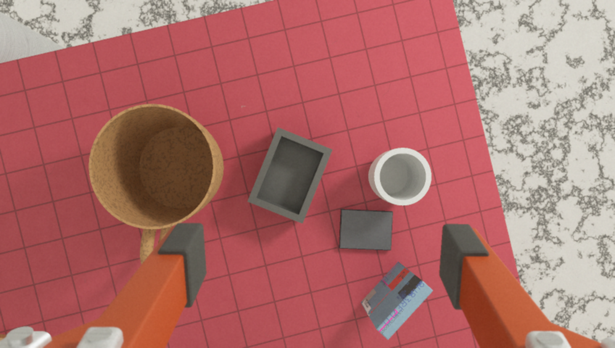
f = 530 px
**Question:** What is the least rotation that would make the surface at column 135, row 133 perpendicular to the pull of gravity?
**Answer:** 86°.

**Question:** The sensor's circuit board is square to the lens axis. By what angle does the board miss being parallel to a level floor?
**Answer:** 3°.

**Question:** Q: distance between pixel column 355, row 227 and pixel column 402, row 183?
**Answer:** 6.4 cm.

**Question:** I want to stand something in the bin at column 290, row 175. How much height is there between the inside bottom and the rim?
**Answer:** 3.2 cm.

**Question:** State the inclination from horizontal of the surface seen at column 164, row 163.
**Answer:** 0°.

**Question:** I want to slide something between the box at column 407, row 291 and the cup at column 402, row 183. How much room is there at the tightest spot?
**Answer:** 6.0 cm.

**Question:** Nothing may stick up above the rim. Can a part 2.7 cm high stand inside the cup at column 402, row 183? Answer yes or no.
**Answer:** Yes.

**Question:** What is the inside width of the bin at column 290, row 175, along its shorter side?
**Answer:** 4.2 cm.

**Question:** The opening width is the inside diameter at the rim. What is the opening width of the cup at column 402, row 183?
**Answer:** 4.1 cm.

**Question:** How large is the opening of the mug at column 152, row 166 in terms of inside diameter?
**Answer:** 9.2 cm.

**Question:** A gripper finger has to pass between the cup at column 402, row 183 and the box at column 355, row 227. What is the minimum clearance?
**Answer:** 1.2 cm.

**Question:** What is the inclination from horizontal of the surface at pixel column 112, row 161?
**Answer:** 88°.

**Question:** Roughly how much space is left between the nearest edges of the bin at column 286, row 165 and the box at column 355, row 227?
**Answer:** 3.2 cm.

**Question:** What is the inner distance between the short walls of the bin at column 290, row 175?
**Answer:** 6.1 cm.

